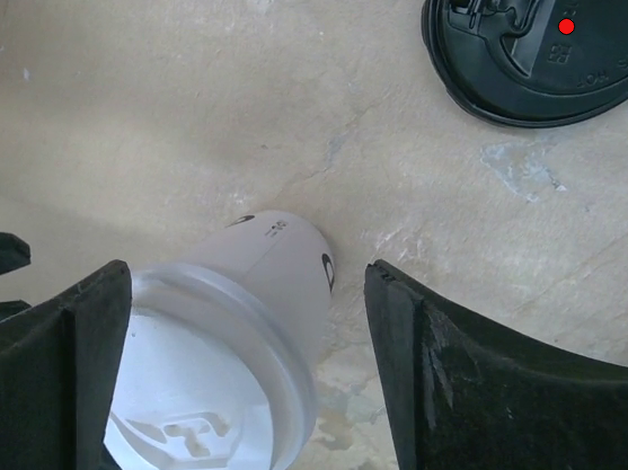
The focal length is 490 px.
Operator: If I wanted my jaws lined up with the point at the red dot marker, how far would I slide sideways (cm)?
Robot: Right 11.4 cm
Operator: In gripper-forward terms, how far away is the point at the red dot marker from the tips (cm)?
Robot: 8.0 cm
